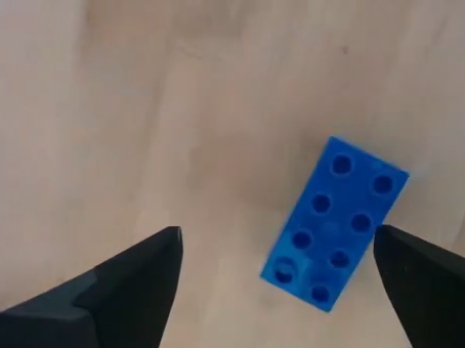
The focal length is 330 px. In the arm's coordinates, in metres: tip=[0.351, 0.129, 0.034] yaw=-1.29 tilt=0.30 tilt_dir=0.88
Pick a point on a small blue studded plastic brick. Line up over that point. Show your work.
Small blue studded plastic brick: at (354, 186)
Spot straight below the gripper: (288, 231)
Error right in the image: about 0.024 m
Error up in the image: about 0.017 m
Image right, in the arm's axes = (cos(yaw), sin(yaw)) = (cos(-1.29), sin(-1.29)) = (0.277, -0.961)
Image up, in the arm's axes = (-sin(yaw), cos(yaw)) = (0.961, 0.277)
Move = error right * image right + error up * image up = 0.024 * (0.277, -0.961) + 0.017 * (0.961, 0.277) = (0.023, -0.018) m
New position = tip + move = (0.351, 0.129) + (0.023, -0.018) = (0.374, 0.111) m
Length of the move = sqrt(0.023^2 + (-0.018)^2) = 0.029 m
Already lined up (within 0.02 m)? 0.029 >= 0.02, so no
